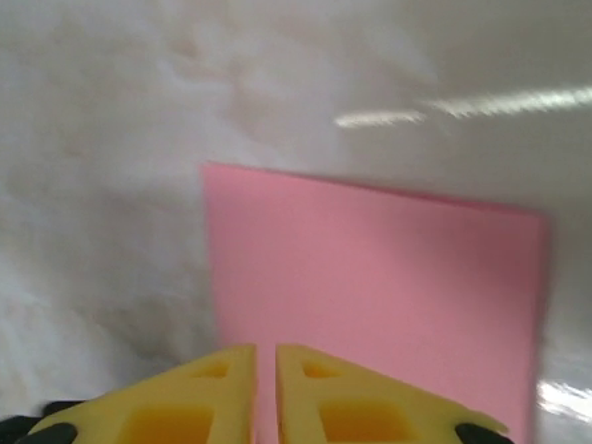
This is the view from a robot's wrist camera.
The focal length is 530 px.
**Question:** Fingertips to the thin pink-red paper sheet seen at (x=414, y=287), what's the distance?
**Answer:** 4.0 centimetres

